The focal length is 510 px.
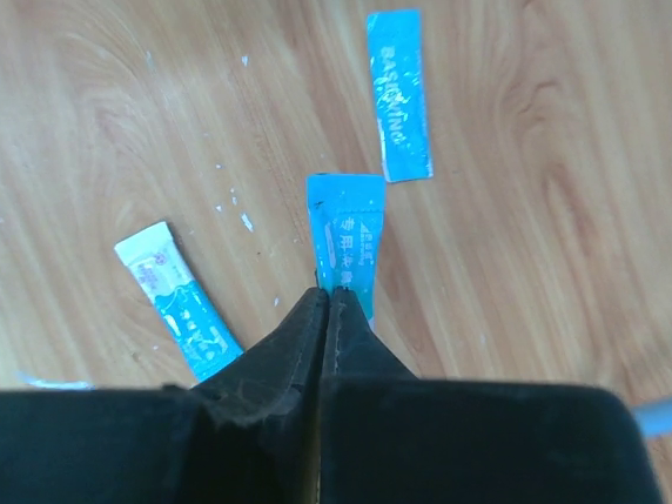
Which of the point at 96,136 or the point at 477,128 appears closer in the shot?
the point at 96,136

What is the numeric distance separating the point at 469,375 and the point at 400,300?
0.054 metres

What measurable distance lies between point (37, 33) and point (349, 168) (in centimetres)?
14.0

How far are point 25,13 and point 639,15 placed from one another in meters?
0.283

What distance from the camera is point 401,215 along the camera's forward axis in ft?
0.777

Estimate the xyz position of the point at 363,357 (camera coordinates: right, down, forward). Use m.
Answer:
(0.005, 0.019, 0.092)

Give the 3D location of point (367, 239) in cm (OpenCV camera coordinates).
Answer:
(0.9, -0.4, 14.2)

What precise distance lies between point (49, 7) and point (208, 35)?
0.207 ft

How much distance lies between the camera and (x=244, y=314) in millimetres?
229

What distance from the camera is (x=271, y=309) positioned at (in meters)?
0.231

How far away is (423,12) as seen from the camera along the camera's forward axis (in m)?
0.229

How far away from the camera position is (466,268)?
0.245 metres

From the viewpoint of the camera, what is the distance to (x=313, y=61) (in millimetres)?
223

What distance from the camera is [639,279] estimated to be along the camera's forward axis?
26.2 centimetres

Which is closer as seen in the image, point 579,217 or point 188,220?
point 188,220

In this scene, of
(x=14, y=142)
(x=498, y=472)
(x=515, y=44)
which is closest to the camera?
(x=498, y=472)

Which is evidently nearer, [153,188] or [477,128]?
[153,188]

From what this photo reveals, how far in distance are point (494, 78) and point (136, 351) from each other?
0.207 m

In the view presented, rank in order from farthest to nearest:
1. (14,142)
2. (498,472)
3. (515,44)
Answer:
(515,44) > (14,142) > (498,472)

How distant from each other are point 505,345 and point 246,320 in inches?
5.09

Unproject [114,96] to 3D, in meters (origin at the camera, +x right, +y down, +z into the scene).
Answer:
(-0.093, -0.065, 0.210)

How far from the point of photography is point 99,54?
208mm

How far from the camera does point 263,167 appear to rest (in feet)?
0.734
